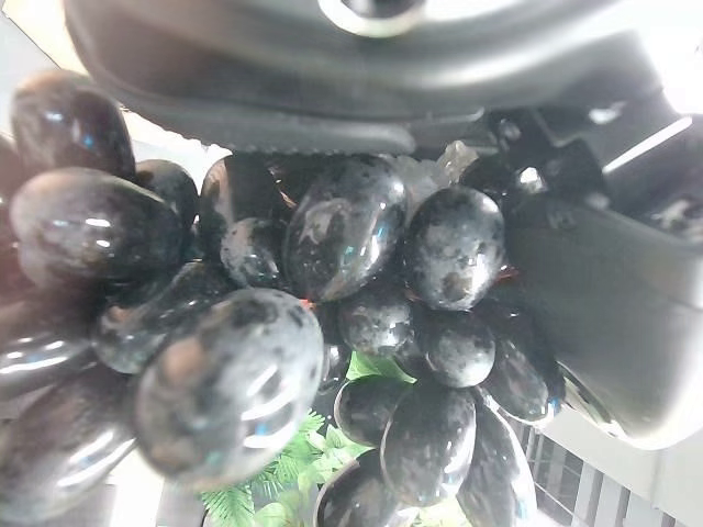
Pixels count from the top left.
Prompt: From the viewpoint of this shot, is the point at (76, 347) under 6 inches away? True or false?
Response: true

Prompt: How far back is the point at (101, 127) relative to the point at (349, 46), as seen by the camera? Measure in inches.
Response: 1.0 inches

Prompt: I want to know how far the point at (36, 461) is from the camera. Measure in inches.
Response: 2.5 inches

Prompt: Has the point at (628, 430) got more than 1.2 inches of space between it and the camera? True or false?
Response: true

Prompt: Tell me the distance from the viewpoint to the point at (475, 228). Measure in inches.
Response: 2.8 inches

Prompt: How far does the camera sit from the point at (41, 486)? Measure in inches.
Response: 2.5 inches

Prompt: need distance the point at (628, 430) to the point at (36, 461)
Measure in inches.
Response: 4.9 inches

